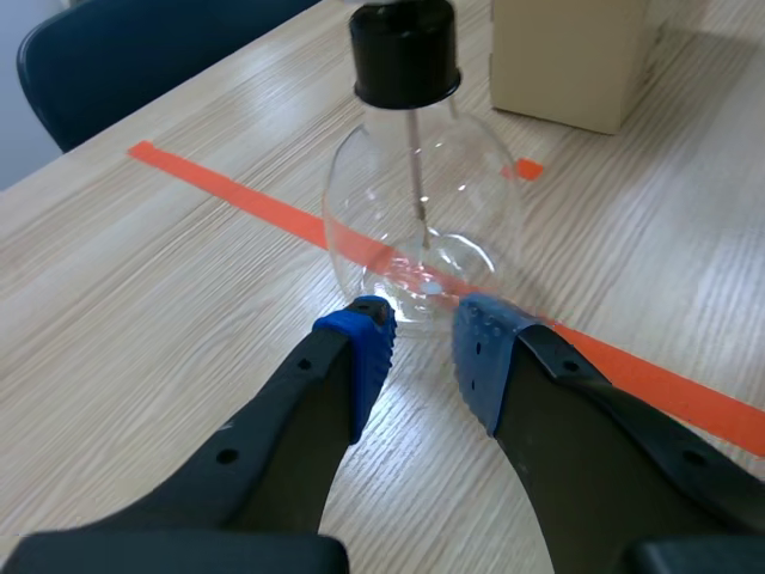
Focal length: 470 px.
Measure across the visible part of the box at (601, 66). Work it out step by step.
Real span ≈ 13.4 cm
Endpoints: (490, 66), (667, 66)
Apparent span = 667 − 490 = 177 px
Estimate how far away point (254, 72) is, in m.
0.482
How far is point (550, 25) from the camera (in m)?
0.298
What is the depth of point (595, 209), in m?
0.278
